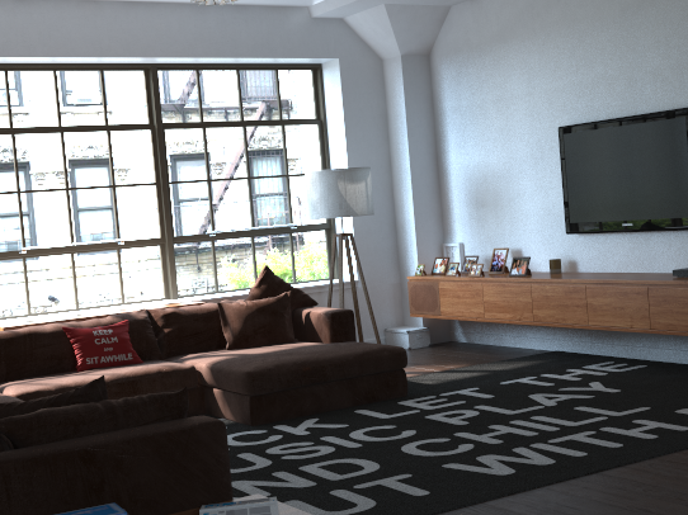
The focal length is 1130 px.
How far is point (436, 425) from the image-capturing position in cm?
627

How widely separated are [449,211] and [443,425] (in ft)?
12.7

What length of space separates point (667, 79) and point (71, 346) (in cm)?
437

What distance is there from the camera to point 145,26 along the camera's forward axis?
890 cm

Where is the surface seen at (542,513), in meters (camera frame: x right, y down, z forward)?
(0.78, 1.01, 4.39)

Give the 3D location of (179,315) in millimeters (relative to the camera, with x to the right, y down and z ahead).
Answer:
(-1152, 406, 8009)

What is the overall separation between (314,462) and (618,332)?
3.37m

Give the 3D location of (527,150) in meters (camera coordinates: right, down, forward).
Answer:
(1.46, -0.85, 8.87)

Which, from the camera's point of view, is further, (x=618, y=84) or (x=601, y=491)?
(x=618, y=84)

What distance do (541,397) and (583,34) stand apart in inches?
115

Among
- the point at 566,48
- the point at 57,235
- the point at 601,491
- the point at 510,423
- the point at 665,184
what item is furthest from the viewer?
the point at 57,235

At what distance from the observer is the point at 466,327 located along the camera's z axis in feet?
32.2

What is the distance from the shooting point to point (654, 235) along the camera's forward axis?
778cm

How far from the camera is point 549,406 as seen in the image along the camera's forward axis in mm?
6514

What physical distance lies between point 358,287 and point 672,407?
413cm

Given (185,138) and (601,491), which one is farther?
(185,138)

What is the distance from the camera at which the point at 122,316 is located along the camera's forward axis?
786 centimetres

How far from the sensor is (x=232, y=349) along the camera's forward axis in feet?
25.9

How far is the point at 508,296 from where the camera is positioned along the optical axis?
28.0ft

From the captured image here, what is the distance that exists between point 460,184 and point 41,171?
344cm

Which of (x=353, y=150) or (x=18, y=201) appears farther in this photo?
(x=353, y=150)

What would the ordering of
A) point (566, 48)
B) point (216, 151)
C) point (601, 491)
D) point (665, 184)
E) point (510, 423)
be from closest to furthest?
point (601, 491)
point (510, 423)
point (665, 184)
point (566, 48)
point (216, 151)

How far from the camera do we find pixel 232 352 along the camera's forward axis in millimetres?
7691
